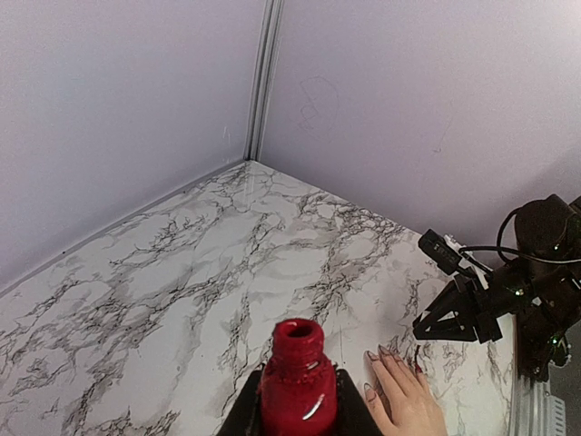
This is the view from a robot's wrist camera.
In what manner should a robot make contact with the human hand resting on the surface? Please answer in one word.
Gently
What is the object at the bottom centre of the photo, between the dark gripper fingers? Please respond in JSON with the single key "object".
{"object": "open red bottle"}
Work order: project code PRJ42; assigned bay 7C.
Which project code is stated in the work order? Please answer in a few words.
Project code PRJ42
how far the bottle at (296, 359) from point (192, 400)
(Unit: millimetres) Digits only.
296
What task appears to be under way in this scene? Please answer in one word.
Manicure
Depth of point (304, 262) from the viewer? (Unit: millimetres) Digits only.
506
Which of the two, point (134, 201) or point (103, 234), is further from the camera?
point (134, 201)
quick check: the bottle at (296, 359) or point (214, 218) closer to cam?
bottle at (296, 359)
